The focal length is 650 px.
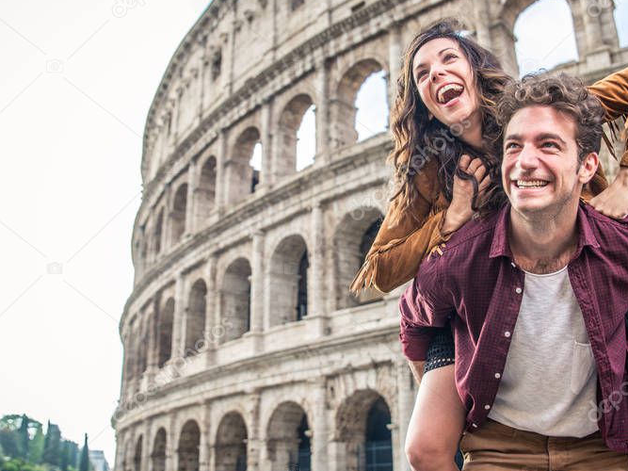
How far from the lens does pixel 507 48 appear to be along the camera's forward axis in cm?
1525

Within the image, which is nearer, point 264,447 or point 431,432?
point 431,432

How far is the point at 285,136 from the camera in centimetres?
1949

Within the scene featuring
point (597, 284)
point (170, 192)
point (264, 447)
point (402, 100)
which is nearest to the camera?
point (597, 284)

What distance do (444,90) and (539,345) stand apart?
0.84 meters

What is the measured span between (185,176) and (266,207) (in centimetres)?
687

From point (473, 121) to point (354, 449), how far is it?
554 inches

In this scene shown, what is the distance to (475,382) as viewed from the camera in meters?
1.69

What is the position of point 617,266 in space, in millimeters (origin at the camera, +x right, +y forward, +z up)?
(783, 1632, -79)

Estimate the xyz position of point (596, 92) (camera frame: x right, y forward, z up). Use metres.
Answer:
(0.87, 1.94, 0.44)

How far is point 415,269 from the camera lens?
197cm

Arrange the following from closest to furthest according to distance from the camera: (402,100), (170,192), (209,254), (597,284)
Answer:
(597,284) → (402,100) → (209,254) → (170,192)

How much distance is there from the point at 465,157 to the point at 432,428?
817 millimetres

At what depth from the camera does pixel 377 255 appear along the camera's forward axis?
2.00m

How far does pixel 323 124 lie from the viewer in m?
17.7

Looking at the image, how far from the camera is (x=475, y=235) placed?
178 centimetres

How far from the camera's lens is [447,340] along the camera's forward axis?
1906 mm

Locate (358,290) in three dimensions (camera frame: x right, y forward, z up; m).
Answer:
(0.16, 2.38, -0.20)

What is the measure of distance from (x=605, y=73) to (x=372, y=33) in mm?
6517

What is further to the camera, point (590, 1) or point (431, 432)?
point (590, 1)

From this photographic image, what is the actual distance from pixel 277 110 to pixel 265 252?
4458 millimetres

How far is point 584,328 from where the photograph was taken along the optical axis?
1661 millimetres

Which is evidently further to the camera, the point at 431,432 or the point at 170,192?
the point at 170,192
